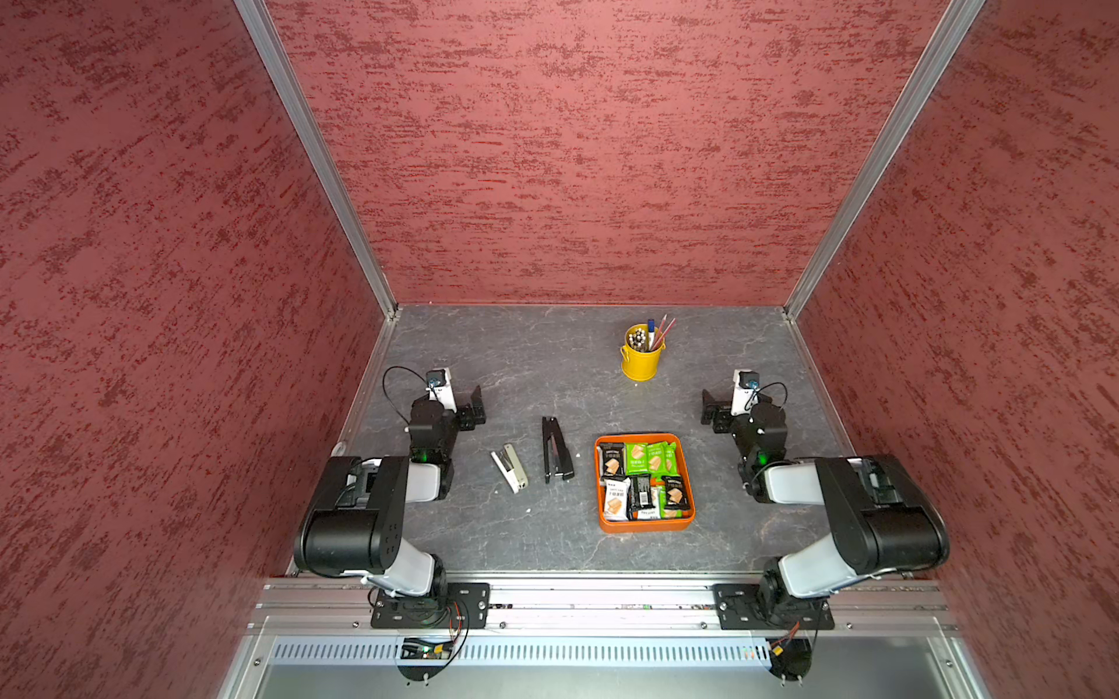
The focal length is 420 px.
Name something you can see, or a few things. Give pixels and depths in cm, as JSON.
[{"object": "black stapler", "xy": [558, 460], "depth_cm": 91.1}]
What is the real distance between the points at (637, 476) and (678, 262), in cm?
58.4
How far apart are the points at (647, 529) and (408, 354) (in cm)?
73.7
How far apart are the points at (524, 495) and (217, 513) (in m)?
0.512
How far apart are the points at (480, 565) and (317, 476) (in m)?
0.431
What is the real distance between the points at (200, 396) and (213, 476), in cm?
13.0
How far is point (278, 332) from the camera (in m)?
0.806
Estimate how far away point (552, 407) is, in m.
1.024
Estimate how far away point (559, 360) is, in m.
1.115
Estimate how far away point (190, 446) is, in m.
0.618
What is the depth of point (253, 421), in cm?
74.0
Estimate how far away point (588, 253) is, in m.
1.124
